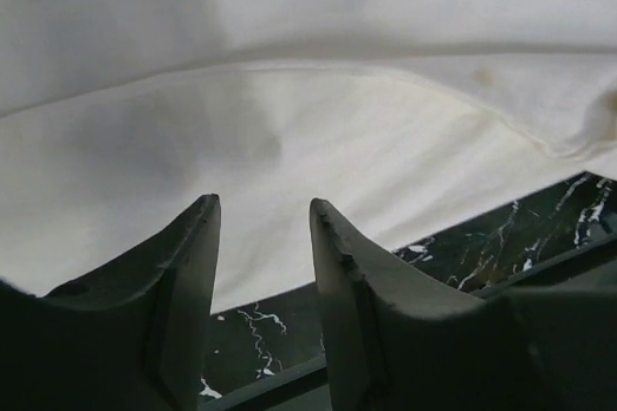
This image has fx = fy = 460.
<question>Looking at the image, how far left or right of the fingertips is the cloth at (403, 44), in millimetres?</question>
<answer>It's 47 millimetres to the right.</answer>
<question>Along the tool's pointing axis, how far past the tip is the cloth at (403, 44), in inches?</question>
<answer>About 1.9 inches along the axis.</answer>
